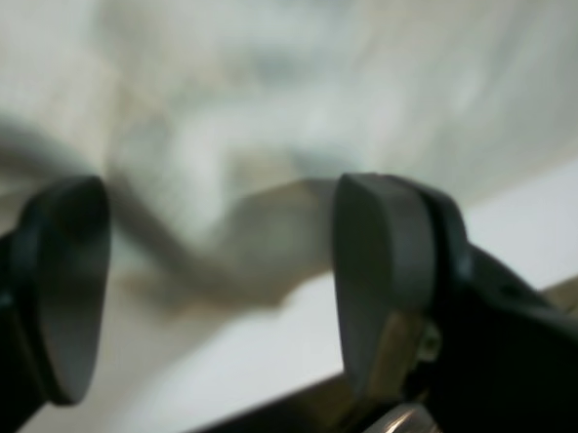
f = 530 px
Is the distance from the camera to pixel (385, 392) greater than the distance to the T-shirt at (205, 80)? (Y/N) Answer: N.
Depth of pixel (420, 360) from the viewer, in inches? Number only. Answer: 3.4
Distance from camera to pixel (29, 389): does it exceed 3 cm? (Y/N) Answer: Y.
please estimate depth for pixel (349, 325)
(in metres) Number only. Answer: 0.101
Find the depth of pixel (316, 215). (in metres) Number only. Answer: 0.139
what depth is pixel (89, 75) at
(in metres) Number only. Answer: 0.114
